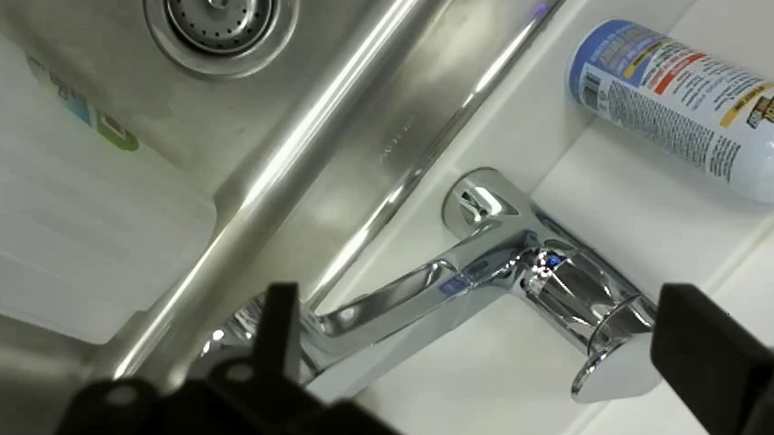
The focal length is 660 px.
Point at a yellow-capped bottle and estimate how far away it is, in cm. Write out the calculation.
Position in the image: (739, 125)
Edges: (710, 176), (752, 73)
Apparent size = √((752 - 710)² + (176 - 73)²) = 111 px
True size ≈ 6.4 cm
Depth = focal length × true size / apparent size = 660 × 6.4 / 111 = 38.1 cm
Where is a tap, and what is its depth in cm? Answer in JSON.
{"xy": [515, 257], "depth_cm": 40.7}
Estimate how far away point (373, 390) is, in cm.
56.1
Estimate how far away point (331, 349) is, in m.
0.271
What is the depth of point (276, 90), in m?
0.532
